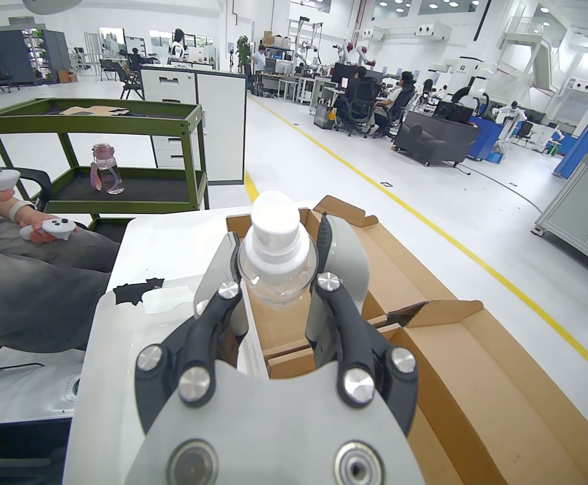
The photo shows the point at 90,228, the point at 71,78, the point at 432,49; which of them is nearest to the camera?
the point at 90,228

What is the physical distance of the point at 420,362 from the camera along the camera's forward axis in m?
0.30

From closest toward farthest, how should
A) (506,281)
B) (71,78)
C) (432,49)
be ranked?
1. (506,281)
2. (432,49)
3. (71,78)

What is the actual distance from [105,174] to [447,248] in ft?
7.13

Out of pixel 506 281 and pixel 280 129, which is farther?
pixel 280 129

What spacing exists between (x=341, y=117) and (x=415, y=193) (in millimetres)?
2586

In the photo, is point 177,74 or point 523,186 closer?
point 177,74

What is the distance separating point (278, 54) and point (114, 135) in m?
5.00

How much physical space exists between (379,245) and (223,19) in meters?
7.68

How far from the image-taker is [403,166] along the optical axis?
3.11 m

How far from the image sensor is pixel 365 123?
4.17 metres

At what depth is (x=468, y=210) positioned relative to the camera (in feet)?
7.34

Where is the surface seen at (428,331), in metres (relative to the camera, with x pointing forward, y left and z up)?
(0.347, -0.230, -0.163)

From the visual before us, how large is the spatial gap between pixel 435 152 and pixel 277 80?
4853 millimetres

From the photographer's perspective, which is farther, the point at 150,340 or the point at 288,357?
the point at 150,340

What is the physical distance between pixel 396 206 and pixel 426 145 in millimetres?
1802

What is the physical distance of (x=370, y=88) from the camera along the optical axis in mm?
3548

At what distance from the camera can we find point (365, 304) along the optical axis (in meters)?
0.39

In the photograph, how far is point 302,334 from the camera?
37.7cm

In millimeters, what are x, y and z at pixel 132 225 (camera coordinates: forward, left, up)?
(560, 406, 18)

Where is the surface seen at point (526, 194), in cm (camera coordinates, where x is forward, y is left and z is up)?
(299.0, -354.7, 56.9)

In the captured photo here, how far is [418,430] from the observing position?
0.913 feet

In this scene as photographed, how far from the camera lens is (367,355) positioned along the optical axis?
65mm
